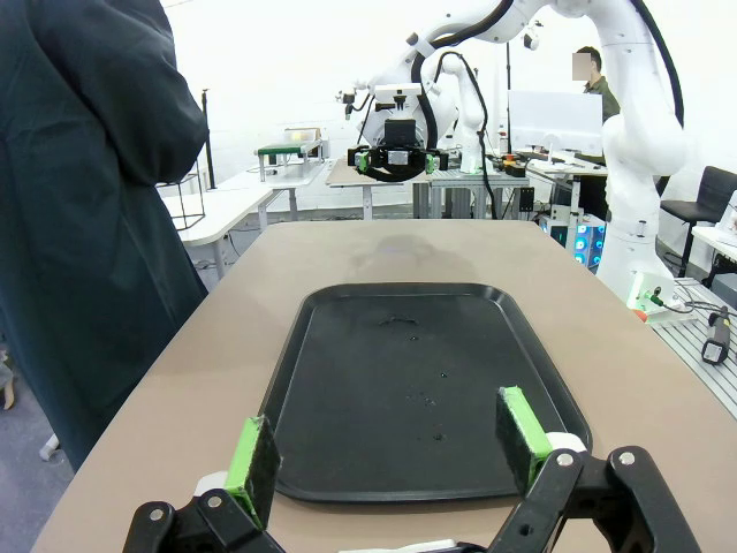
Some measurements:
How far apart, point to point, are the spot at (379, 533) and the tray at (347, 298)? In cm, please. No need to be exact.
35 centimeters
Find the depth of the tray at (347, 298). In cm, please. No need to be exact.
55 centimeters
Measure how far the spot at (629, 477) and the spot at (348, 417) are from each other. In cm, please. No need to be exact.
28 centimeters
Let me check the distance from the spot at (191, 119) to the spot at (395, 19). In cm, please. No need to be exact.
325 centimeters
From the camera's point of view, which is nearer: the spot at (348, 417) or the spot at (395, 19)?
the spot at (348, 417)
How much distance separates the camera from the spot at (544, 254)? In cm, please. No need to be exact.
68 centimeters
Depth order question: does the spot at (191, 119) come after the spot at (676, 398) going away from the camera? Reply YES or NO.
YES
